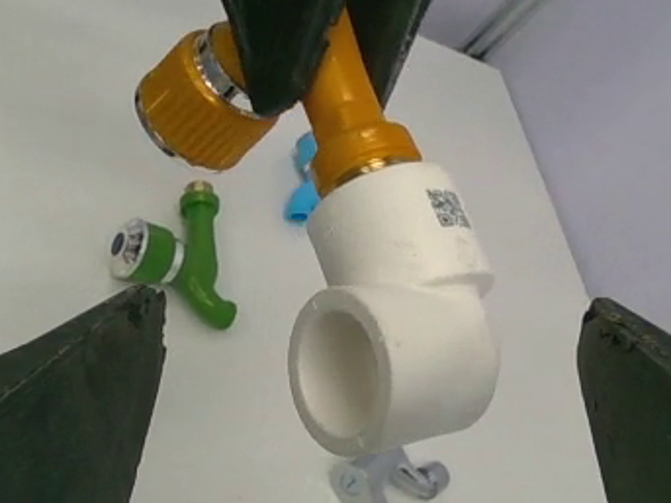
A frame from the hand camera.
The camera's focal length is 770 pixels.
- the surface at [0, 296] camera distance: 0.437 m
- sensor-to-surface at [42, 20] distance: 0.558 m
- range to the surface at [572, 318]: 0.753 m
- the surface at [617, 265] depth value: 0.775 m
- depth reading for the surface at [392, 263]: 0.159 m
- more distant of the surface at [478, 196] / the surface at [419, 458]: the surface at [478, 196]
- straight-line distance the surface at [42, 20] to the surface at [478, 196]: 0.428 m
